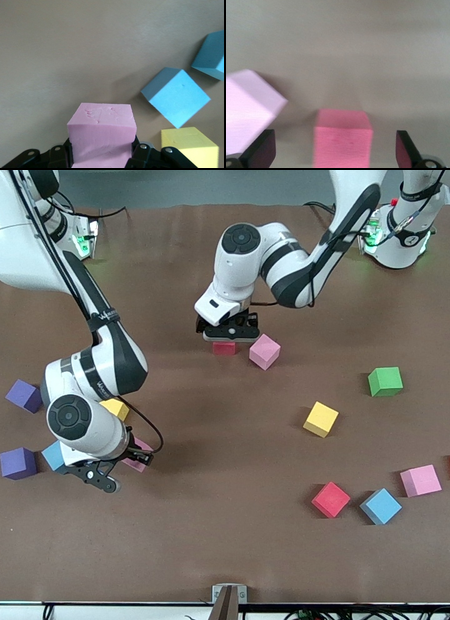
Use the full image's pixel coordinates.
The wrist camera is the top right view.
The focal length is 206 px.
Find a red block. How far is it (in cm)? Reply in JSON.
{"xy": [342, 145], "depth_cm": 20.4}
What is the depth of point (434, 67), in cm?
26.8
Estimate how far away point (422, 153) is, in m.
0.278
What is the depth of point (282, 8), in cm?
24.4
